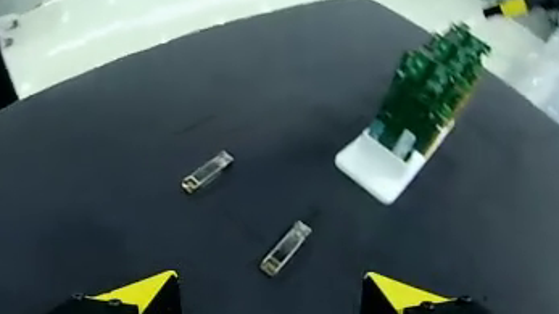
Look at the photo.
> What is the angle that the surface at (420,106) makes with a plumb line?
0 deg
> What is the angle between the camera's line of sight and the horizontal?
47 deg
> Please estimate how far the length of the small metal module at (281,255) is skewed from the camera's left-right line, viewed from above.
53 deg
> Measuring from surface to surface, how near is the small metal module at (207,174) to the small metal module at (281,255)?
8.9 cm
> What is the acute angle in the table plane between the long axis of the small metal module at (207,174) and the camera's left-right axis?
51 deg
